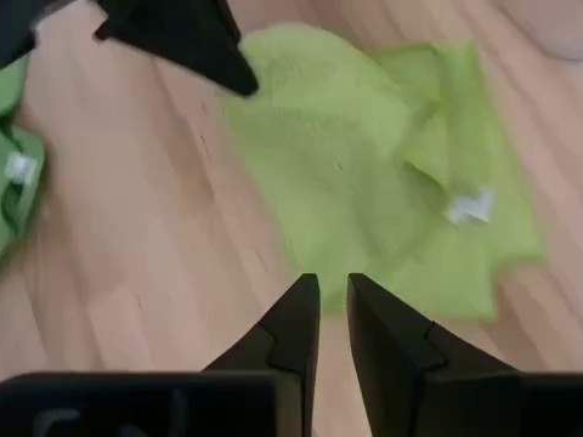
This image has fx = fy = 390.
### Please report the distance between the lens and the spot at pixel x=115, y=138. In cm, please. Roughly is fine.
~32 centimetres

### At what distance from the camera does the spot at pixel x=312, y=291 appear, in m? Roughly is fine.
~0.09 metres

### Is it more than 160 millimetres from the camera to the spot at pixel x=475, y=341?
yes

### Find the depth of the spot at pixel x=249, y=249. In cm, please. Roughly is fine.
~27 centimetres

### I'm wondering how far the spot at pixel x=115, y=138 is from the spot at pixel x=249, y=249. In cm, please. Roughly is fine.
~15 centimetres

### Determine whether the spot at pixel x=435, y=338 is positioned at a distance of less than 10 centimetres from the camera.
yes

